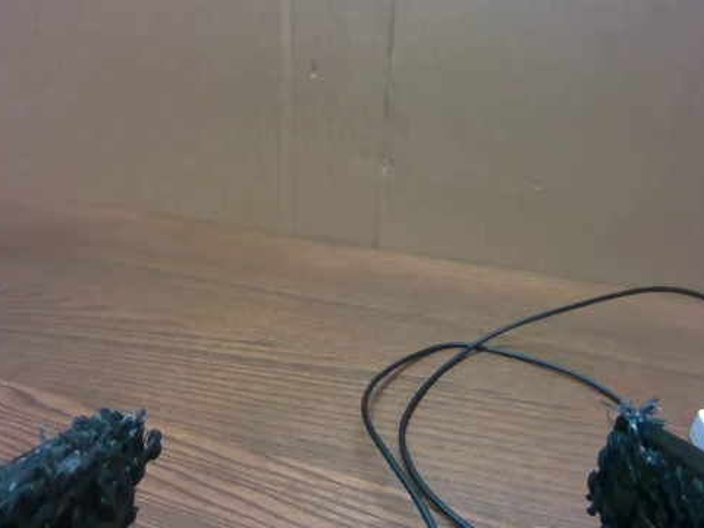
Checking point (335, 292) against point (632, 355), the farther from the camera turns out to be point (335, 292).
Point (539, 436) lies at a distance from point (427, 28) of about 44.4 centimeters.
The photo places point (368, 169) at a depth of 62.3 centimeters.
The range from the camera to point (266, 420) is 35.8 centimeters.
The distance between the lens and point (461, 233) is 61.4 centimeters.
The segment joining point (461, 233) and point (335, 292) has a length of 19.1 centimeters.
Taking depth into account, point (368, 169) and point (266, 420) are 36.8 centimeters apart.
